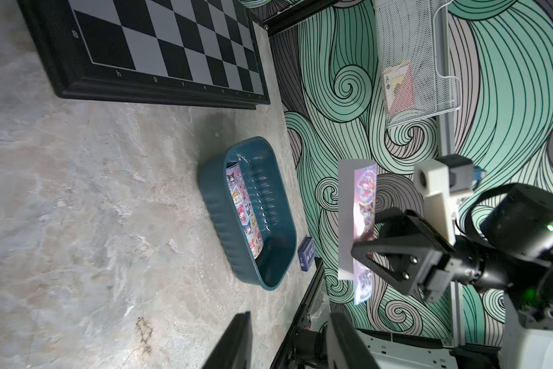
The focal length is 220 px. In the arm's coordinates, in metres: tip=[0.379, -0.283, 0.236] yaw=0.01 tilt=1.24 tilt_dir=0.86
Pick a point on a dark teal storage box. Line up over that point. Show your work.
Dark teal storage box: pixel (276, 215)
Going straight down, the gripper lands at: (67, 298)
Gap right in the image ≈ 0.304 m
Gap up in the image ≈ 0.135 m
Image right, in the arm's axes = (cos(yaw), sin(yaw)) = (cos(0.01), sin(0.01)) = (1.000, 0.010)
Image up, in the arm's axes = (-sin(yaw), cos(yaw)) = (-0.010, 1.000)
Move = gap right * image right + gap up * image up = 0.304 * (1.000, 0.010) + 0.135 * (-0.010, 1.000) = (0.303, 0.138) m
New position = tip + move = (0.379, -0.283) + (0.303, 0.138) = (0.682, -0.145) m
Distance to move = sqrt(0.303^2 + 0.138^2) = 0.333 m
Lined up already (within 0.02 m)? 0.333 >= 0.02, so no
